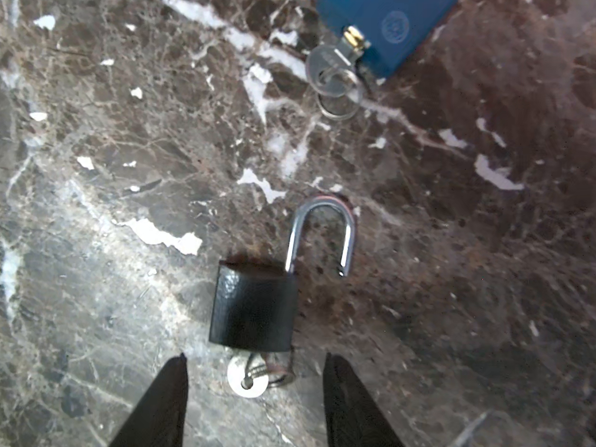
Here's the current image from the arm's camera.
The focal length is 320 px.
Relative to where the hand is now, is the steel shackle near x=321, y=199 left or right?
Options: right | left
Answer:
right
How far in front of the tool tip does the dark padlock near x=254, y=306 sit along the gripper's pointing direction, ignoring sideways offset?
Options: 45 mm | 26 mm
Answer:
26 mm
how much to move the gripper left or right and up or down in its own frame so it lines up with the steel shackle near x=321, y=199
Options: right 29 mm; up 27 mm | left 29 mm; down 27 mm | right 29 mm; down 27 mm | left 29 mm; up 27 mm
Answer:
right 29 mm; up 27 mm
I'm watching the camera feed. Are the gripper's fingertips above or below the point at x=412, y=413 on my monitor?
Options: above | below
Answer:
above
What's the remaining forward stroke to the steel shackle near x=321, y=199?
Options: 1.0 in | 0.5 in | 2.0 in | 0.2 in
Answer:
2.0 in
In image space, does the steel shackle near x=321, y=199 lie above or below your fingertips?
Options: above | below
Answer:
above
